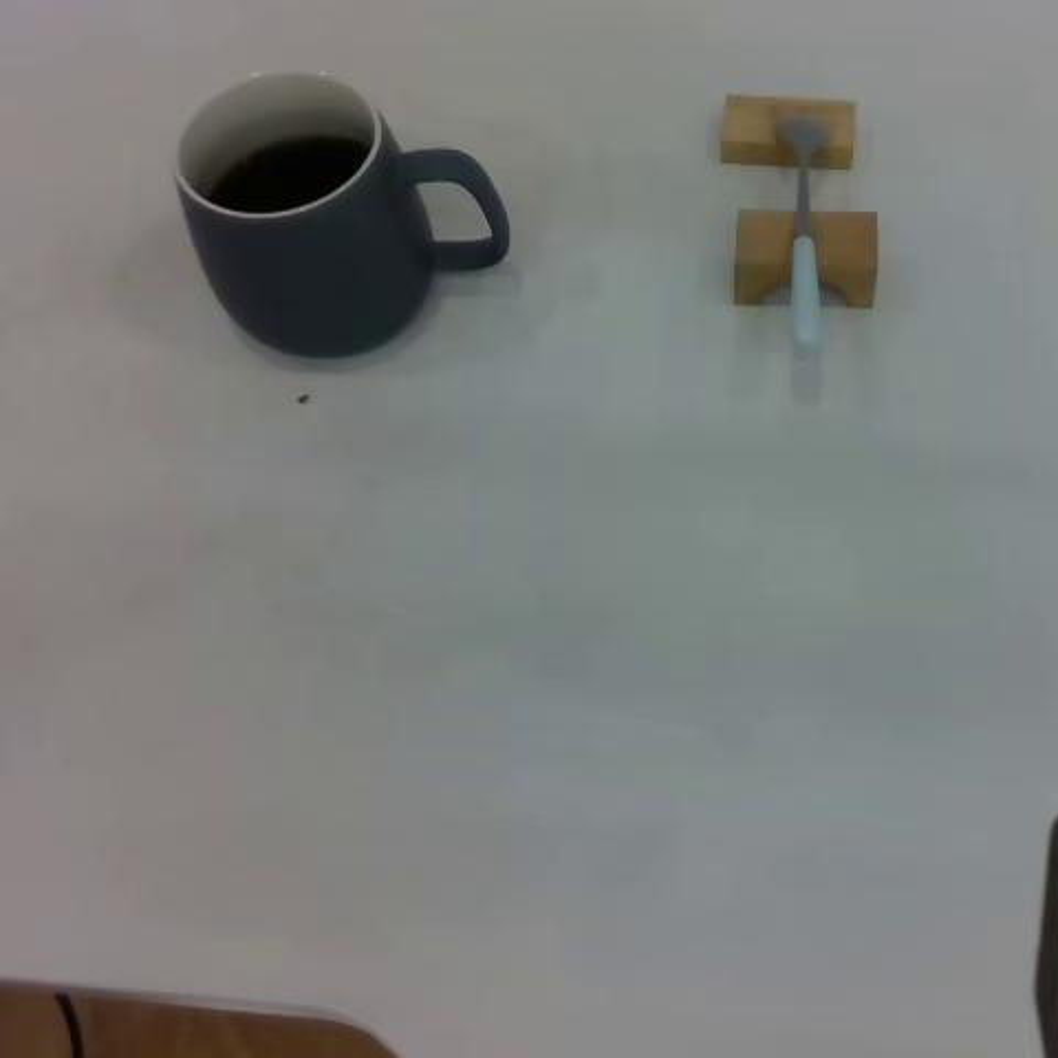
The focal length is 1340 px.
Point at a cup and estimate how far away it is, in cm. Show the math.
Pixel: (320, 254)
Opposite edges: (209, 283), (400, 149)
Apparent span = √((400 − 209)² + (283 − 149)²) = 233 px
Actual span ≈ 9.5 cm
Distance = focal length × actual span ÷ apparent span = 1340 × 9.5 ÷ 233 = 54.6 cm
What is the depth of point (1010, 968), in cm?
44.5
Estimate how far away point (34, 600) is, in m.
0.51
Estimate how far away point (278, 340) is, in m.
0.56
